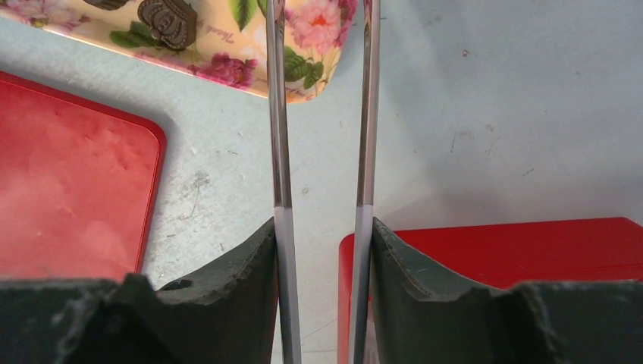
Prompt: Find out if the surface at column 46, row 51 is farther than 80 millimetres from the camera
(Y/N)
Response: Y

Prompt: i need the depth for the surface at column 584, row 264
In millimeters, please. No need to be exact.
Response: Roughly 215 millimetres

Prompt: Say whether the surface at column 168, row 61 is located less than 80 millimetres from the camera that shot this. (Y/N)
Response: N

